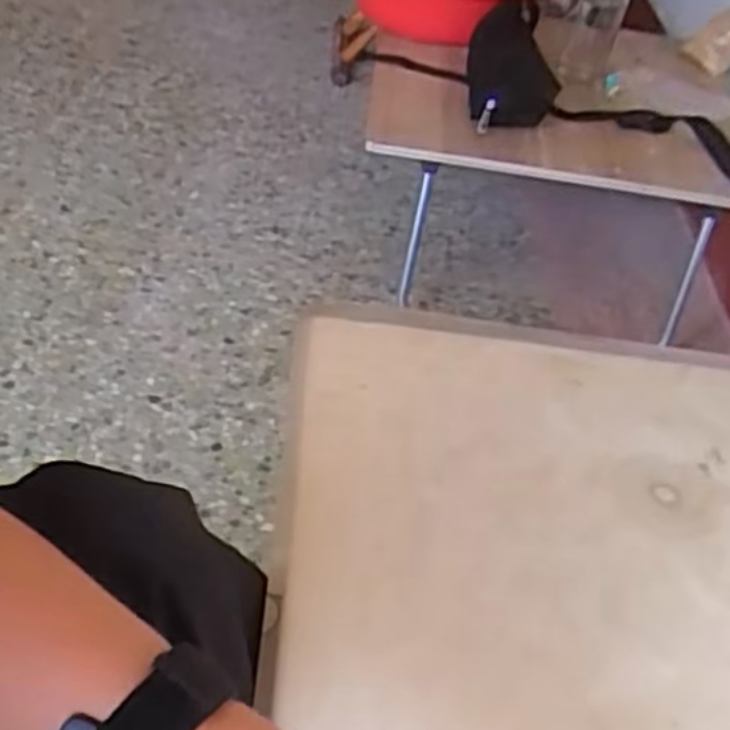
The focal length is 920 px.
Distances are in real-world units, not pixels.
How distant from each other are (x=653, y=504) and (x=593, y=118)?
0.904m

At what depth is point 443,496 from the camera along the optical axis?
0.557 meters

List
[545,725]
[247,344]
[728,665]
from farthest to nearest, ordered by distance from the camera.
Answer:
1. [247,344]
2. [728,665]
3. [545,725]

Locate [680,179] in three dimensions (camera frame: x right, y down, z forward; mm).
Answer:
(417, -243, 1313)

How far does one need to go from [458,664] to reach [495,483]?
13.9 centimetres

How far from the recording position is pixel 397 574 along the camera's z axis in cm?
50.1

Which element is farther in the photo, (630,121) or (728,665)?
(630,121)

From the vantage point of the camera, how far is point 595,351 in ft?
2.303

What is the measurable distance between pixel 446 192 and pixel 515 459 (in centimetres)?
121.9

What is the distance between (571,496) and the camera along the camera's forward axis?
1.907 feet

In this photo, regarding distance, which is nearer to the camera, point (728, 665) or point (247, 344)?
point (728, 665)

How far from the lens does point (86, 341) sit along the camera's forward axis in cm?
124.4

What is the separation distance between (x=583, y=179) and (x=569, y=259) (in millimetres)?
352

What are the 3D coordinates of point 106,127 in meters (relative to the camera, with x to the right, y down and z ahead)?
(-0.497, -0.452, 1.778)

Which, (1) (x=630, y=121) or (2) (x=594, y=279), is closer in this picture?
(1) (x=630, y=121)

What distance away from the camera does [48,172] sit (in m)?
1.579

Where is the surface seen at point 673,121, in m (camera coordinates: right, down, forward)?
(0.433, -0.341, 1.402)

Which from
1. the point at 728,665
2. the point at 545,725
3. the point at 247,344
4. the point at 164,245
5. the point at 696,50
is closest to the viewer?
the point at 545,725

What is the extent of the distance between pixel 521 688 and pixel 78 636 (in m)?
0.261

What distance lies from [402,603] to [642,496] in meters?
0.189

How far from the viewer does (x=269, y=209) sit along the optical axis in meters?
1.613

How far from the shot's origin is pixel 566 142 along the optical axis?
1352 mm

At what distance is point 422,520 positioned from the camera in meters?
0.538
